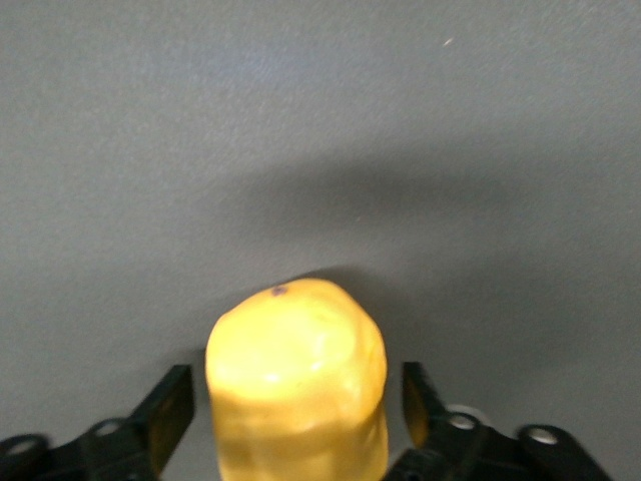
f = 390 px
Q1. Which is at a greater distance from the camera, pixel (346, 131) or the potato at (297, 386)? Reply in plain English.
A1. Between the potato at (297, 386) and pixel (346, 131), the one that lies farther from the camera is pixel (346, 131).

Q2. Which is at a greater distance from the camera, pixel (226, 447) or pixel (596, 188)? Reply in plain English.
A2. Between pixel (596, 188) and pixel (226, 447), the one that lies farther from the camera is pixel (596, 188).

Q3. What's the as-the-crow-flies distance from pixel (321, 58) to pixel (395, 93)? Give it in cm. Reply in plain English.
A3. The straight-line distance between pixel (321, 58) and pixel (395, 93) is 2.8cm.

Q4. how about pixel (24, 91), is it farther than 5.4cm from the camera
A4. Yes

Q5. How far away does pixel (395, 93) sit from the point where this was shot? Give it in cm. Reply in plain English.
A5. The distance from the camera to pixel (395, 93) is 13.2cm.

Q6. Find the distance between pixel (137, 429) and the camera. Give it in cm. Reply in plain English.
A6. The distance from the camera to pixel (137, 429) is 11.3cm.

